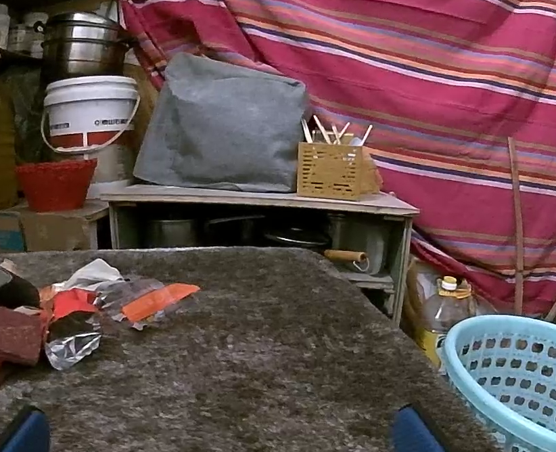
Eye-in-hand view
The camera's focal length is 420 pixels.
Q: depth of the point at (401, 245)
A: I'd say 39.3 in.
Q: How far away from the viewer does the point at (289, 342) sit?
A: Around 14.9 in.
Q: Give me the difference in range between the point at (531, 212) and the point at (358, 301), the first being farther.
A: About 35.0 in further away.
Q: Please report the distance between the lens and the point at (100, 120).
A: Somewhere near 44.3 in.
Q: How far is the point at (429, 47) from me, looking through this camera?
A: Depth: 50.6 in.
